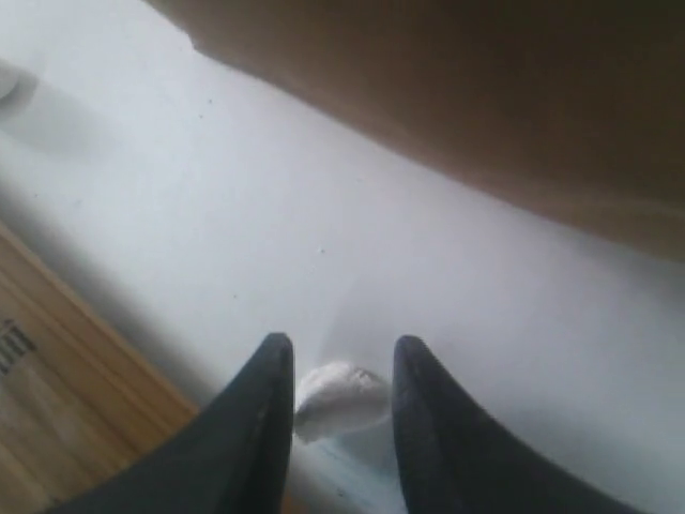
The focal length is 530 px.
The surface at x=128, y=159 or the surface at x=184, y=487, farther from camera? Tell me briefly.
It would be the surface at x=128, y=159.
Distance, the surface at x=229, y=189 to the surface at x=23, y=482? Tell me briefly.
About 3.3 in apart.
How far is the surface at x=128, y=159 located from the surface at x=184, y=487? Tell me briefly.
Close to 4.3 in.
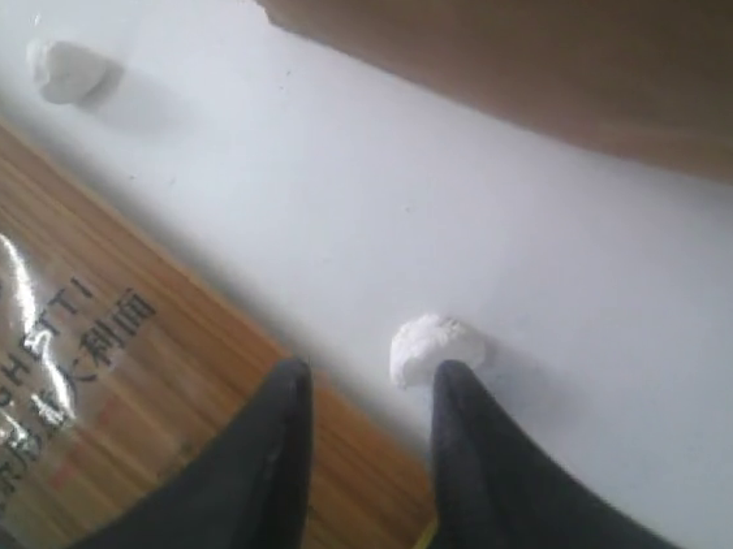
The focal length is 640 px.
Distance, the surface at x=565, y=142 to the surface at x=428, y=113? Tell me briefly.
About 1.5 in apart.
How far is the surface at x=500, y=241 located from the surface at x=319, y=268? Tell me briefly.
Close to 2.0 in.
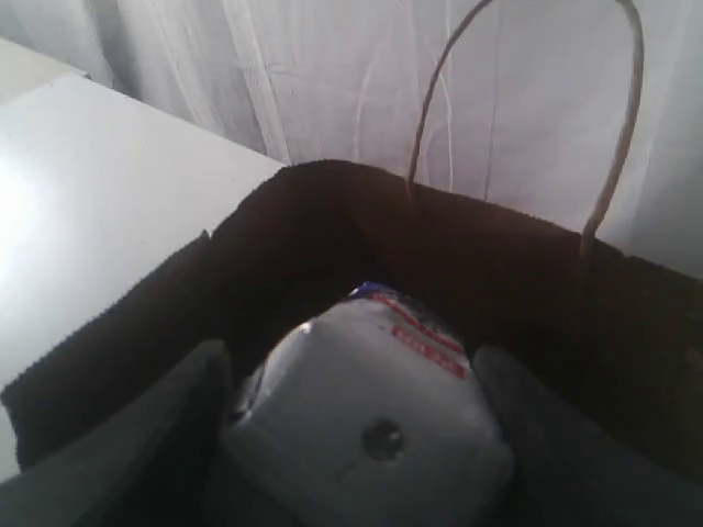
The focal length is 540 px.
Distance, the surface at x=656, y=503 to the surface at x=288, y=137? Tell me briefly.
About 33.6 in apart.
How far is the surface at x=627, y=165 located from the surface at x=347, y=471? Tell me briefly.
Close to 19.8 in.
